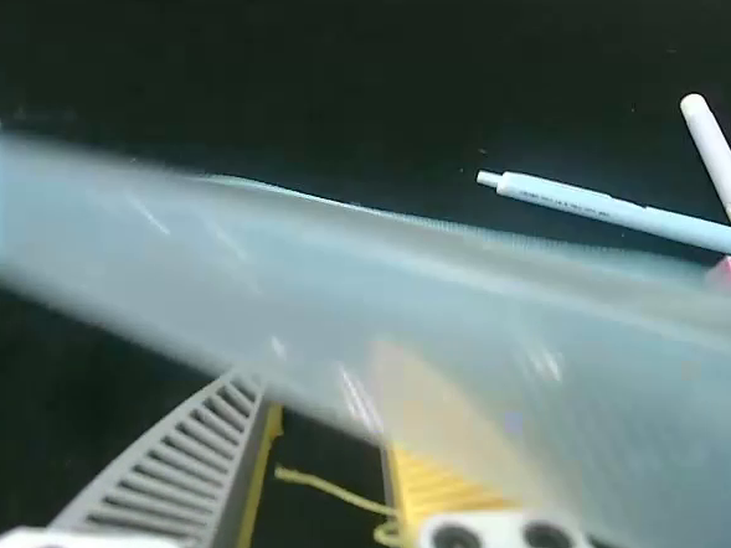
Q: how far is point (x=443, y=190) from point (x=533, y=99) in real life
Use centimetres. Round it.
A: 8 cm
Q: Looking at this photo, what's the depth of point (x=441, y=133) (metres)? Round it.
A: 0.28 m
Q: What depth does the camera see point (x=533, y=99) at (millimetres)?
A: 303 mm
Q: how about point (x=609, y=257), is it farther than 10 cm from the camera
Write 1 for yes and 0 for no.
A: 1
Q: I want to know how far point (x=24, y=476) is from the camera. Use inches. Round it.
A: 7 in
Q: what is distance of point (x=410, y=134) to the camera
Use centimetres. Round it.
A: 28 cm
